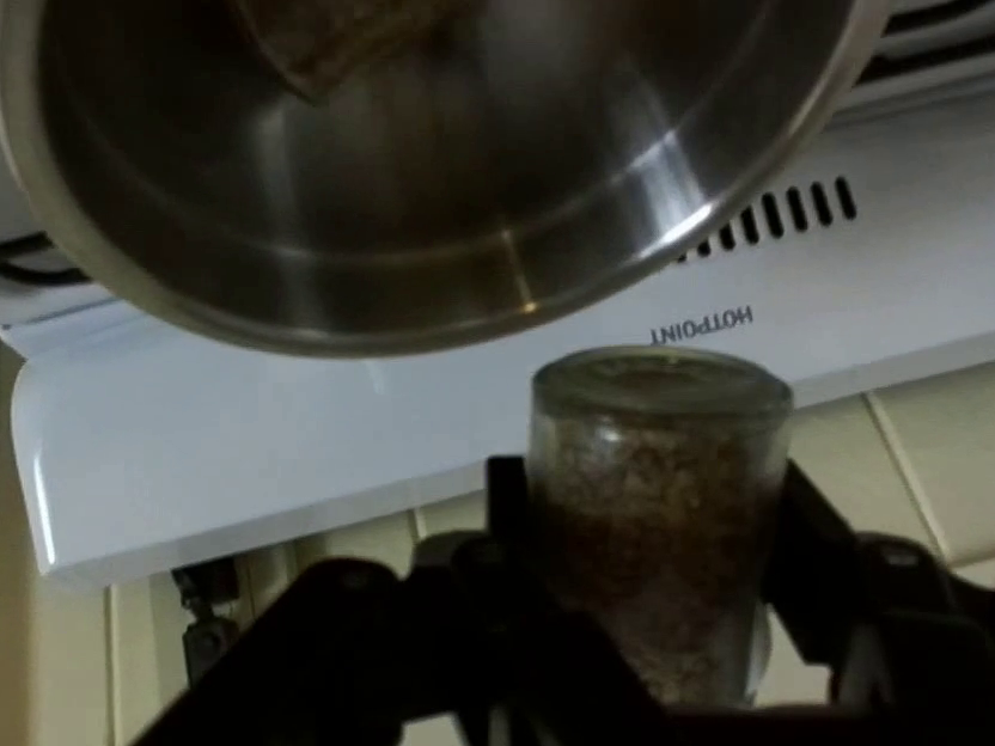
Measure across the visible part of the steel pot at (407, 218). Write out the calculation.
Real size: about 17.7 cm
Opposite edges: (13, 167), (779, 167)
Size in pixels = 779 - 13 = 766 px
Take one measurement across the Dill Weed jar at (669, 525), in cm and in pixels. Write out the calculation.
Real size: about 3.8 cm
Opposite edges: (532, 512), (770, 536)
Size in pixels = sqrt((770 - 532)^2 + (536 - 512)^2) = 239 px
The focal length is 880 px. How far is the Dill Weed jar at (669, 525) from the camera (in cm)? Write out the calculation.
Distance from the camera = focal length * real size / size in pixels = 880 * 3.8 / 239 = 14.0 cm
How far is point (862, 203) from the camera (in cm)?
38.2
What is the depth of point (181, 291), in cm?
21.4
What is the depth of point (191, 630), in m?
0.45
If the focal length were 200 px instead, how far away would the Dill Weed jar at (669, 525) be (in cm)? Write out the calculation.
Distance from the camera = focal length * real size / size in pixels = 200 * 3.8 / 239 = 3.2 cm
